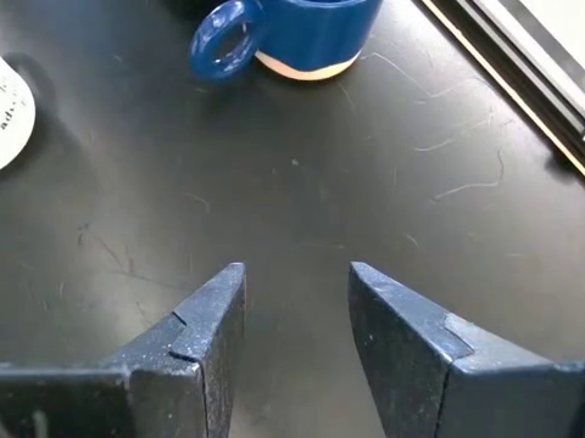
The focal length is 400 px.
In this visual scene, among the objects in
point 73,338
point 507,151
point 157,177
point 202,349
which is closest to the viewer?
point 202,349

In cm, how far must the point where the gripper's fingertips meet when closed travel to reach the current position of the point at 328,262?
18.6

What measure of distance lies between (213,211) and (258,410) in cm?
14.3

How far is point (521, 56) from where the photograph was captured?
1.153 feet

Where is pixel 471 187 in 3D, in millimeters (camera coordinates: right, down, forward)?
(142, -25, 323)

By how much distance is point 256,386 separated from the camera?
0.27m

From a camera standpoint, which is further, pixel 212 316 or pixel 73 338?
pixel 73 338

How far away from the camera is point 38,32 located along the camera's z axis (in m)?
0.32

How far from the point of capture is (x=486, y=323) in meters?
0.30

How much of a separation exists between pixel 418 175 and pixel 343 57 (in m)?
0.11

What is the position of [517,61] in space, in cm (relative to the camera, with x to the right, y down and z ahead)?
(19.2, -13.5, 34.7)

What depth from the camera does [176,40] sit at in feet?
1.08

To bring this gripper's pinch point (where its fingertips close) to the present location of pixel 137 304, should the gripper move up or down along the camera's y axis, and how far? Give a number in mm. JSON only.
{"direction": "down", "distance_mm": 42}

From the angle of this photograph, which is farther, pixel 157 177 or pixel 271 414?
pixel 157 177

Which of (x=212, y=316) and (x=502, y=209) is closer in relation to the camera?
(x=212, y=316)

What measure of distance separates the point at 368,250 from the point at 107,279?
0.19 m

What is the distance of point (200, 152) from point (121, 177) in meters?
0.06

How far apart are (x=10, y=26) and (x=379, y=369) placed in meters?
0.40

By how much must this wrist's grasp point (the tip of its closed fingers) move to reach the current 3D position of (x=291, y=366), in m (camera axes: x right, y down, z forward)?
(-0.005, 0.084, 0.163)

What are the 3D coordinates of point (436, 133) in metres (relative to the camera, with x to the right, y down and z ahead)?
(0.119, -0.071, 0.333)

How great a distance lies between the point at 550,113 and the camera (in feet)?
1.13

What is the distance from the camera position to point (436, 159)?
326 millimetres

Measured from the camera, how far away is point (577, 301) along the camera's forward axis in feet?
1.01

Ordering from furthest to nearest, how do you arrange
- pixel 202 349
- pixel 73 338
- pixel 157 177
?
pixel 157 177 → pixel 73 338 → pixel 202 349

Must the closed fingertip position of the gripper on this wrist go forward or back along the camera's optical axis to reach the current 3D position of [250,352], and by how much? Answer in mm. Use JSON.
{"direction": "forward", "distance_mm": 162}

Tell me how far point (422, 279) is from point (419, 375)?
9.46 inches

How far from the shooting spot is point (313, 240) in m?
0.30
